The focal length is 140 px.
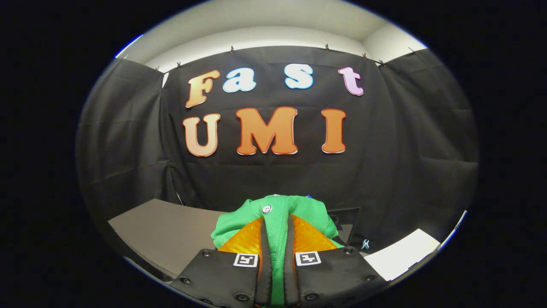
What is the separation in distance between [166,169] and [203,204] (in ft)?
1.635

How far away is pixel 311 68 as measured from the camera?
81.9 centimetres

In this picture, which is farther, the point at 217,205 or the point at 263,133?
the point at 217,205

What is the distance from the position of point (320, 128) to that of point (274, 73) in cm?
57.2

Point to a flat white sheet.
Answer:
(401, 252)

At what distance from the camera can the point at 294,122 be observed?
0.861 m

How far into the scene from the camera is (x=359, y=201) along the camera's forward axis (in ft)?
2.963

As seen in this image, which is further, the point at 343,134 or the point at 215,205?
the point at 215,205

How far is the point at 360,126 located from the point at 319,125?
32.0 centimetres

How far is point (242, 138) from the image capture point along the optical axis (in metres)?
0.886

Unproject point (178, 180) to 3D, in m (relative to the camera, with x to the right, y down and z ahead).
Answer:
(-0.878, 0.209, 1.005)

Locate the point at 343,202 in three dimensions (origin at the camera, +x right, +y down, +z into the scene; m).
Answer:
(0.490, 0.368, 0.916)

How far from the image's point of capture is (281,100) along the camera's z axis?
0.850 m

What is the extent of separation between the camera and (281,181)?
0.922 m

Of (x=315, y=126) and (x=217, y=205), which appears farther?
(x=217, y=205)

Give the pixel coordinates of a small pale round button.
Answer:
(267,209)

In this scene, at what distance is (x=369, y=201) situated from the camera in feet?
2.931

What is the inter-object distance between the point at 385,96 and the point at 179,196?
2.075 metres

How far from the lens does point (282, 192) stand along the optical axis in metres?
0.935
